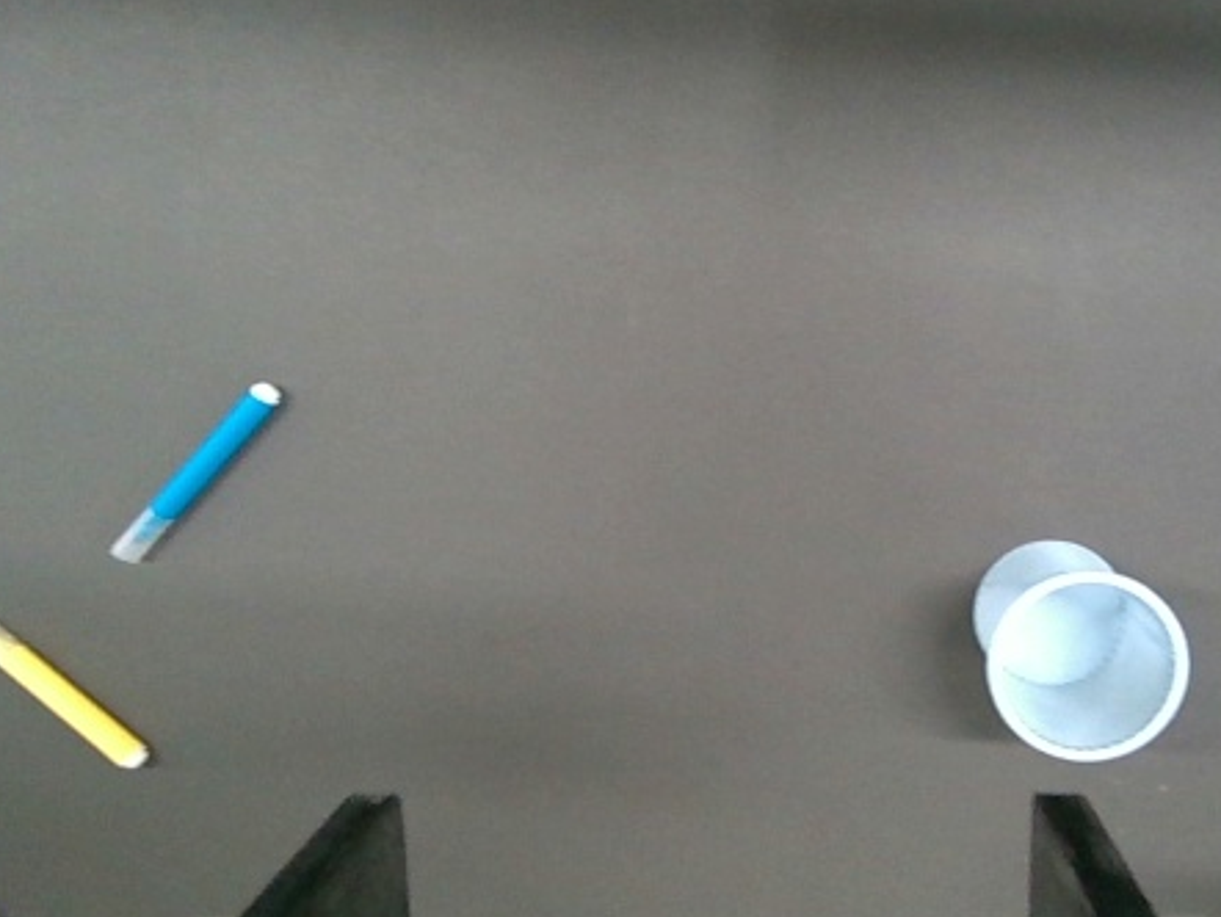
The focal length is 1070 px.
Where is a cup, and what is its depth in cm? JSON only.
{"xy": [1087, 653], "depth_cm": 55.5}
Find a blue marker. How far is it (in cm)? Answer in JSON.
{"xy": [222, 446], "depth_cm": 59.3}
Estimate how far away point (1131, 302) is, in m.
0.564
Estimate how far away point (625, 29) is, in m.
0.564
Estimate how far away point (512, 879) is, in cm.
62.1
